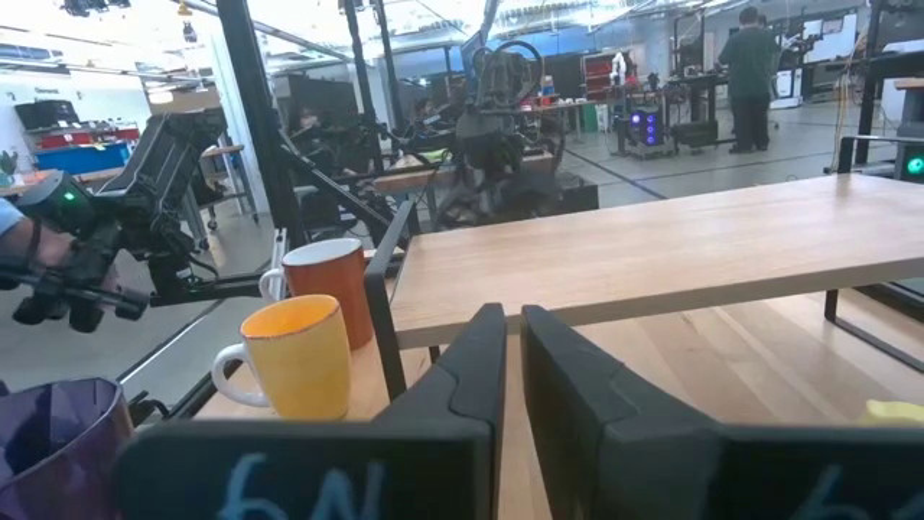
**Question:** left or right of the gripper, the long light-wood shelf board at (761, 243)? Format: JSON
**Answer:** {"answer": "right"}

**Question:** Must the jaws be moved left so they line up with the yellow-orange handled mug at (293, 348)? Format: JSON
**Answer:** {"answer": true}

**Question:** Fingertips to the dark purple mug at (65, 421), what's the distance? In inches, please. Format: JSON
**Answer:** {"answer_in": 9.7}

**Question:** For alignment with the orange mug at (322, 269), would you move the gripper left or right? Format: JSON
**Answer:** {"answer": "left"}

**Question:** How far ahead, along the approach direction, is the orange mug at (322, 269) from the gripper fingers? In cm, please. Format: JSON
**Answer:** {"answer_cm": 37.6}

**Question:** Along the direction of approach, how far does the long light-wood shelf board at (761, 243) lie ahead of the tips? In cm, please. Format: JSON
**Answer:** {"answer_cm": 18.3}

